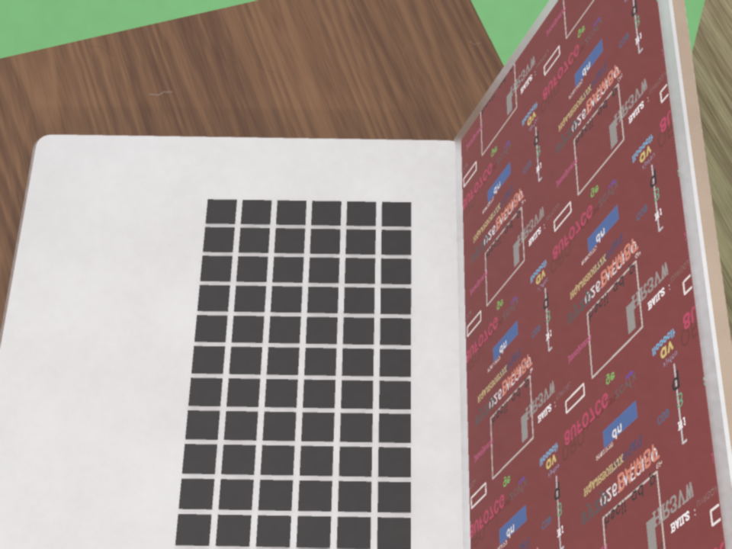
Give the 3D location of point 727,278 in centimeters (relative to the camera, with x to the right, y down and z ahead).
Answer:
(27.6, 0.3, 121.4)

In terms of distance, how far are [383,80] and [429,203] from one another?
10.5cm

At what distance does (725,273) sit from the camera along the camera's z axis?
3.990 feet

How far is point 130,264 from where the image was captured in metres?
0.844

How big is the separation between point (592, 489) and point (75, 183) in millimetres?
371

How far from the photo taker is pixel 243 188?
34.40 inches

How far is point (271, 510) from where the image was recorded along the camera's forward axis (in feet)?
2.495

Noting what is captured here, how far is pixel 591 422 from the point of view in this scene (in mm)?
652

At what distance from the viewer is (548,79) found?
2.563 feet

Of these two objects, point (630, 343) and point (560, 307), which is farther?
point (560, 307)

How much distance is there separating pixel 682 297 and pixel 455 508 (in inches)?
8.03

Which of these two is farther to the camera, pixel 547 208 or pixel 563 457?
pixel 547 208

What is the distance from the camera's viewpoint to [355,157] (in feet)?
2.909

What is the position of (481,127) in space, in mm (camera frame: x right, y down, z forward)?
(62, -79, 856)

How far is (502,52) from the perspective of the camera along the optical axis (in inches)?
83.68

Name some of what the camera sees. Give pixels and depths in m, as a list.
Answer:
- laptop (385, 323): 0.821 m

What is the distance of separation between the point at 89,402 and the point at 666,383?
318 millimetres

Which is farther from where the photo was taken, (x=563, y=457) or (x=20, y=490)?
(x=20, y=490)
